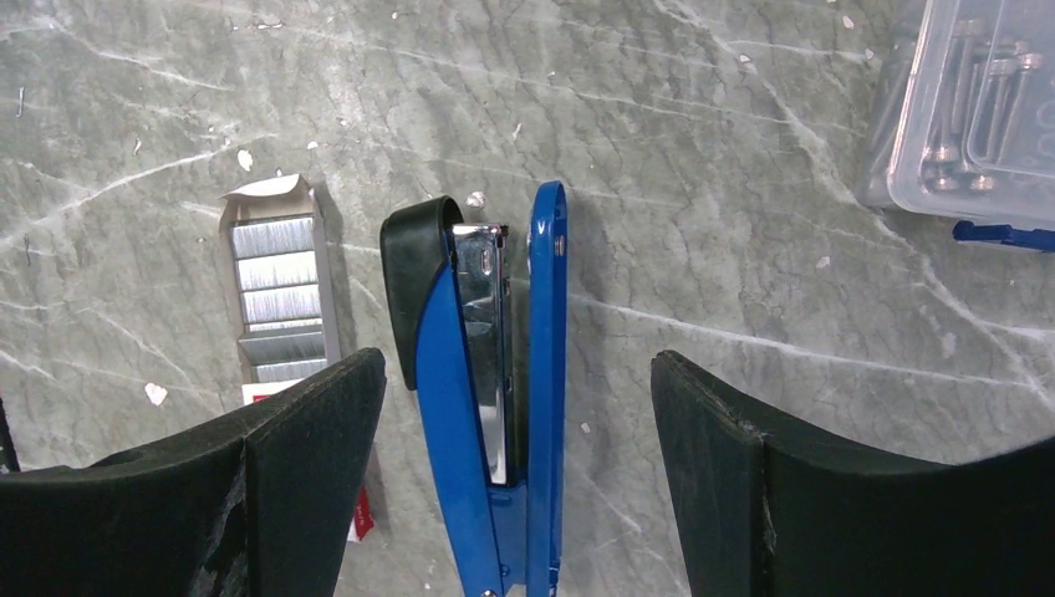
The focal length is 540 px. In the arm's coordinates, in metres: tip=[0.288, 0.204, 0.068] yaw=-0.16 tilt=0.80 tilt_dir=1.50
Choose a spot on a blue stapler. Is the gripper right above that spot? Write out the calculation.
Blue stapler: pixel (493, 432)
Going straight down, the gripper lands at: (527, 348)
Gap right in the picture ≈ -0.013 m
Gap up in the picture ≈ -0.032 m
Picture right, in the arm's axes = (cos(yaw), sin(yaw)) = (cos(-0.16), sin(-0.16)) = (0.987, -0.159)
Picture up, in the arm's axes = (-sin(yaw), cos(yaw)) = (0.159, 0.987)
Move = gap right * picture right + gap up * picture up = -0.013 * (0.987, -0.159) + (-0.032) * (0.159, 0.987) = (-0.018, -0.030) m
Target = tip + move = (0.288, 0.204) + (-0.018, -0.030) = (0.270, 0.174) m
Distance to move = sqrt((-0.018)^2 + (-0.030)^2) = 0.035 m
Lined up (within 0.02 m)? 0.035 >= 0.02, so no
